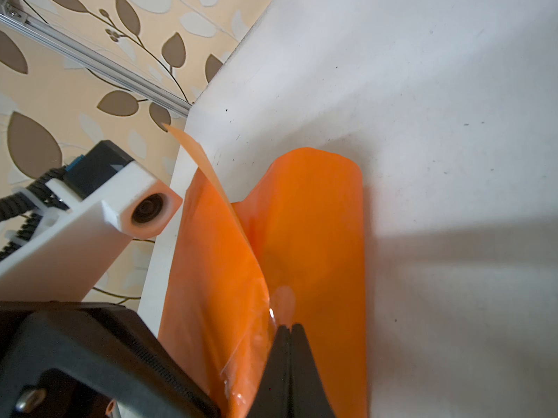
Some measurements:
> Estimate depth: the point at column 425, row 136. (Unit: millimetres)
That's 135 millimetres.
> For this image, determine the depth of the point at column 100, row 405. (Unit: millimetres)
110 millimetres.
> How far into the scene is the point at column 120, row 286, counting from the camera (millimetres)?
It's roughly 636 millimetres from the lens.
